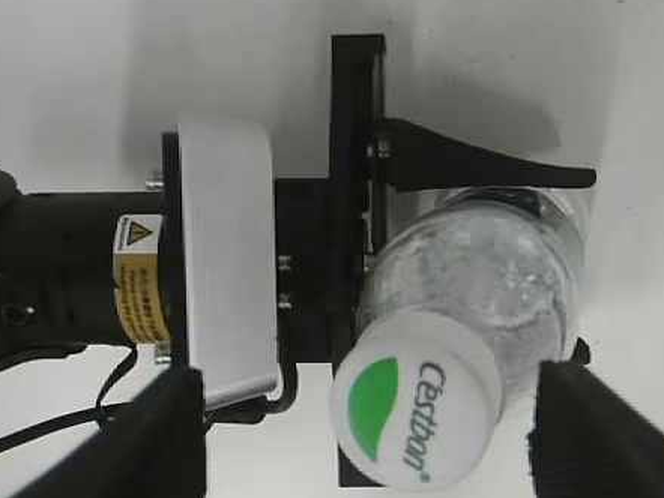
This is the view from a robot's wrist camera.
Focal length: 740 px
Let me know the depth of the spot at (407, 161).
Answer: The spot at (407, 161) appears at a camera distance of 24.1 centimetres.
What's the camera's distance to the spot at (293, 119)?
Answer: The camera sees the spot at (293, 119) at a depth of 31.7 centimetres.
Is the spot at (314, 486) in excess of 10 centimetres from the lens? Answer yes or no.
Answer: Yes.
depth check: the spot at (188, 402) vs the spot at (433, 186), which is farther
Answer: Of the spot at (188, 402) and the spot at (433, 186), the one sitting further away is the spot at (433, 186).
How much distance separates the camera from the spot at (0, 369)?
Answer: The spot at (0, 369) appears at a camera distance of 28.0 centimetres.
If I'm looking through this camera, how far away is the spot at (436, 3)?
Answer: The image puts the spot at (436, 3) at a depth of 28.6 centimetres.
